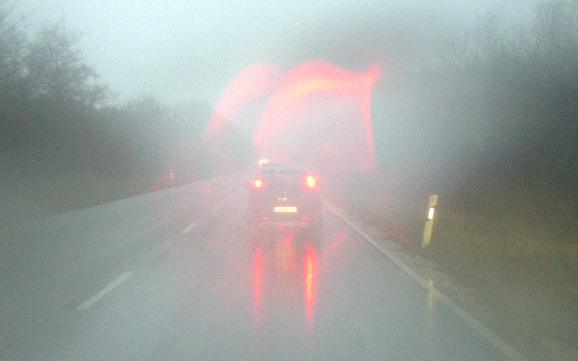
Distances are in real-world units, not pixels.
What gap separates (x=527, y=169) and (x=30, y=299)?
2016 centimetres

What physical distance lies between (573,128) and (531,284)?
14914 millimetres

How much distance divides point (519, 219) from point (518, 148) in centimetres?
321

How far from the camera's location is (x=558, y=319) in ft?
33.5

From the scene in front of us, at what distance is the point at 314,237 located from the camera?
2296cm

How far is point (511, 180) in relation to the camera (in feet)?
103

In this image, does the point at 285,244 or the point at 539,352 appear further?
the point at 285,244

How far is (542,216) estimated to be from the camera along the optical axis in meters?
27.8

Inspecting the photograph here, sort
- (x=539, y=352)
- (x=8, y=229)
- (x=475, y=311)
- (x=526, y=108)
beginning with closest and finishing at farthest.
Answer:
(x=539, y=352)
(x=475, y=311)
(x=8, y=229)
(x=526, y=108)

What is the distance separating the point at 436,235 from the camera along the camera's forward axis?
18760 millimetres

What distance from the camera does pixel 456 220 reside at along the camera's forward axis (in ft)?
61.5

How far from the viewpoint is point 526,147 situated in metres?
30.7

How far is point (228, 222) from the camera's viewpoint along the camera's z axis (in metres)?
23.1

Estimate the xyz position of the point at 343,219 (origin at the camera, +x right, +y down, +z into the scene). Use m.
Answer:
(1.15, 0.83, 22.91)

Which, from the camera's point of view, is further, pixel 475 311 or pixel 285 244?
pixel 285 244

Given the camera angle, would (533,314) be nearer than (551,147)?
Yes

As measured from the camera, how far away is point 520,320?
10.3 m

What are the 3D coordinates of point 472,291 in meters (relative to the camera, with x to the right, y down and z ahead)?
(2.23, 1.34, 13.10)

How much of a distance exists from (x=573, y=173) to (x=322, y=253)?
7.58m

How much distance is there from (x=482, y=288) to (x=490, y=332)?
3.23 m

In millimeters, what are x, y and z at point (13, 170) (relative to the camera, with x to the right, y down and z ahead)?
(-10248, -352, 40074)

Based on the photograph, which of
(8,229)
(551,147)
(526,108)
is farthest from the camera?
(526,108)

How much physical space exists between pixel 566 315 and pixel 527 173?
1912 centimetres
